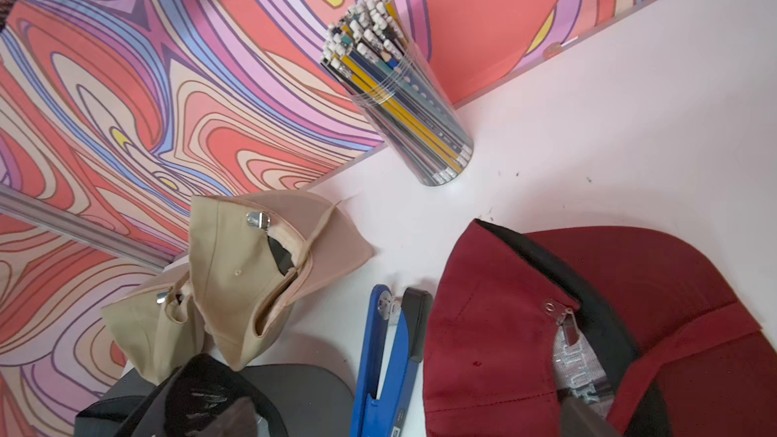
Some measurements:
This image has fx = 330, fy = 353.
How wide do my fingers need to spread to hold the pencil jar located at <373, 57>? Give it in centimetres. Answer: About 8.1 centimetres across.
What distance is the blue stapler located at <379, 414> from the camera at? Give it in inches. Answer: 11.9 inches.
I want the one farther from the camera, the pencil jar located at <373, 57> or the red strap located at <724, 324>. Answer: It's the pencil jar.
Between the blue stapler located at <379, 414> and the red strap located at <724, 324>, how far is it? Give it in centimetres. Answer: 27.0 centimetres
